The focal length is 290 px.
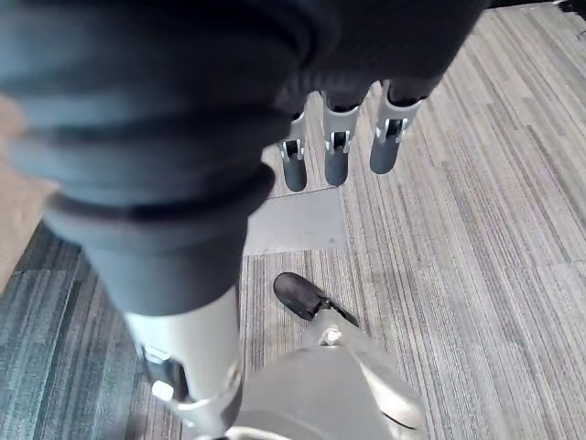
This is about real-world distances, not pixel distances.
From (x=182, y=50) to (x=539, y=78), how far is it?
1042mm

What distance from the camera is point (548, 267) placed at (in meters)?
0.554

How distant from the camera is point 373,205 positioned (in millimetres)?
666

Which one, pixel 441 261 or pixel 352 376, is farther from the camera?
pixel 441 261

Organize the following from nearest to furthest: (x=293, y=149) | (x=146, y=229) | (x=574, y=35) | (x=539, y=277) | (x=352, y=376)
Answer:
(x=146, y=229), (x=293, y=149), (x=352, y=376), (x=539, y=277), (x=574, y=35)

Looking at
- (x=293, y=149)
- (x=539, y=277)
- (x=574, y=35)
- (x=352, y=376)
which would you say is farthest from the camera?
(x=574, y=35)

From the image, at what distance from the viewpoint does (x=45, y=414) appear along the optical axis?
57.6 centimetres

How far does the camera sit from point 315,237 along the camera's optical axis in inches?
25.83

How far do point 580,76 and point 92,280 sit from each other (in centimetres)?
131.8

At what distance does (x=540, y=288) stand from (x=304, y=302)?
0.444 m

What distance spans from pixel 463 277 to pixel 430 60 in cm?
61.0

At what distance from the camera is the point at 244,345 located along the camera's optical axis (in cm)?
58.4

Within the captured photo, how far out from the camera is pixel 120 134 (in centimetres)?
5.5

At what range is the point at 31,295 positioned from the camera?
2.301ft

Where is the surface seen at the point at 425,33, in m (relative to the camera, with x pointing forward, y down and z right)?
(0.067, -0.046, 0.034)

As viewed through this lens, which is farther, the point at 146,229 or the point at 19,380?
the point at 19,380

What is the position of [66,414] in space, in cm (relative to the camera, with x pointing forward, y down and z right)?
(57.0, 35.8, -42.1)

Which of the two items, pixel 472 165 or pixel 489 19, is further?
pixel 489 19

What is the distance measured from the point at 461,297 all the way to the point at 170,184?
0.635m

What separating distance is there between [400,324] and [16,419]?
2.619 ft

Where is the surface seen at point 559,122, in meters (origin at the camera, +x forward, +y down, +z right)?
(0.675, -0.263, 0.662)

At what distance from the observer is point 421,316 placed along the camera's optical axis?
555mm

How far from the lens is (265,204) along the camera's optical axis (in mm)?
719
